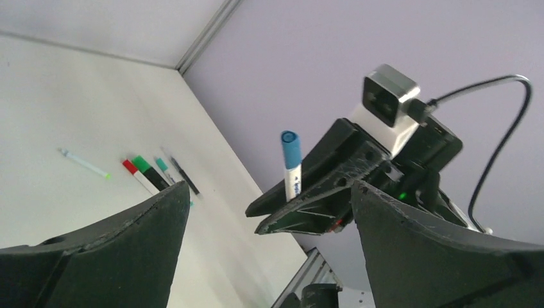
Which is closer: the point at (353,162), the point at (511,151)?
(1) the point at (353,162)
(2) the point at (511,151)
1
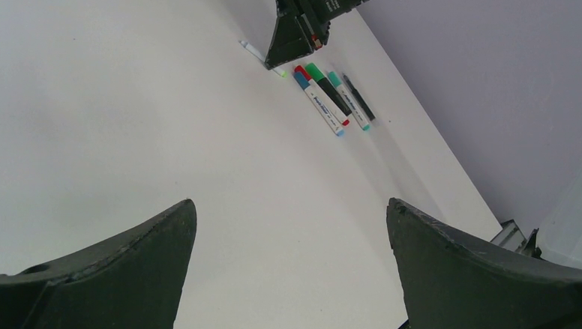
Which is closer: the point at (55,309), the point at (328,119)?
(1) the point at (55,309)
(2) the point at (328,119)
1
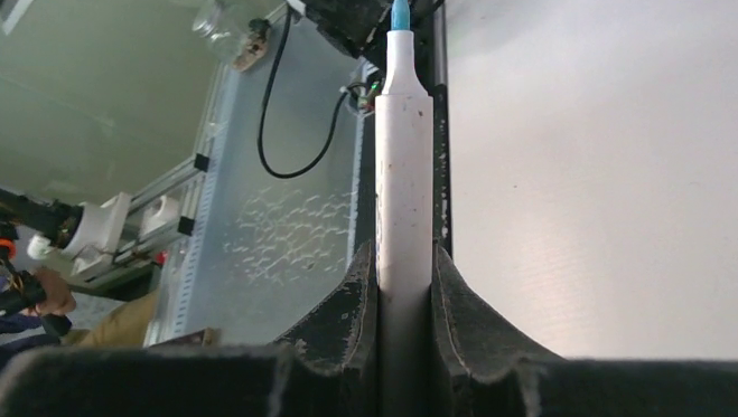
Which is closer: the point at (580,356), the point at (457,82)?
(1) the point at (457,82)
(2) the point at (580,356)
2
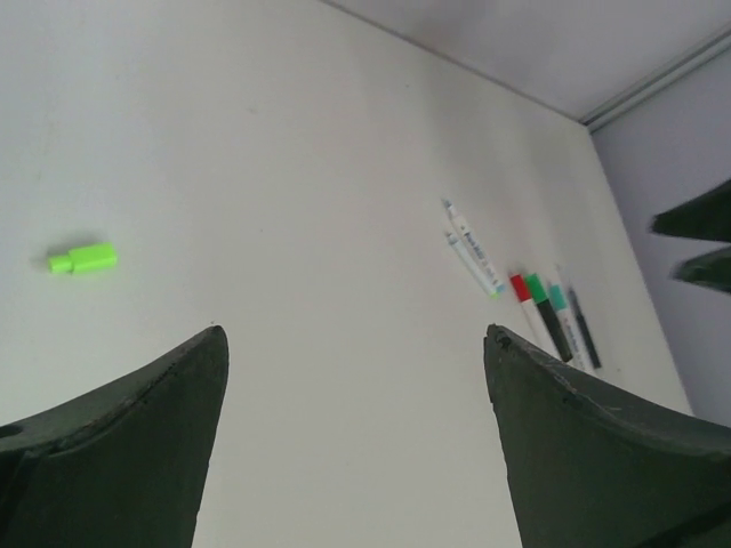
Which is closer: the point at (615,119), the point at (431,227)?
(1) the point at (615,119)
(2) the point at (431,227)
2
